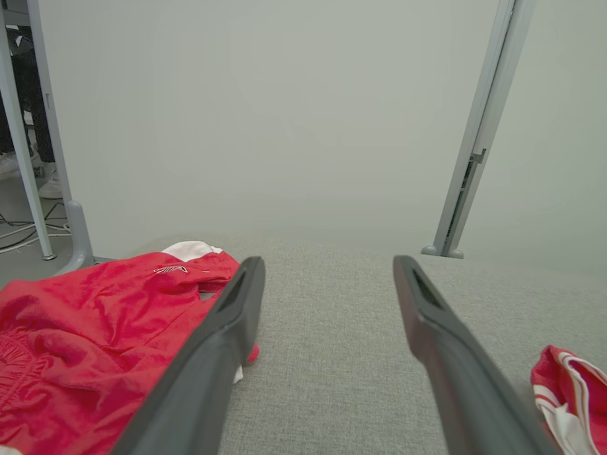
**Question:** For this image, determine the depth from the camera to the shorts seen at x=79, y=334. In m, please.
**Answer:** Close to 0.258 m.

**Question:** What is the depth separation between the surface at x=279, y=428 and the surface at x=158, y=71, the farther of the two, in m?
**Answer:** Something like 0.531 m.

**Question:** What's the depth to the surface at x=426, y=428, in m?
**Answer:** 0.216 m or so.

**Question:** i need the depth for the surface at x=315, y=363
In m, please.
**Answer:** Its depth is about 0.265 m.

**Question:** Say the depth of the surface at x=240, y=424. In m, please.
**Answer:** 0.217 m.

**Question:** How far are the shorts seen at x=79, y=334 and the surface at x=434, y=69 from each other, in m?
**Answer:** roughly 0.738 m

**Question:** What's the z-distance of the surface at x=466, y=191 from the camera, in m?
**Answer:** The surface at x=466, y=191 sits about 0.760 m away.

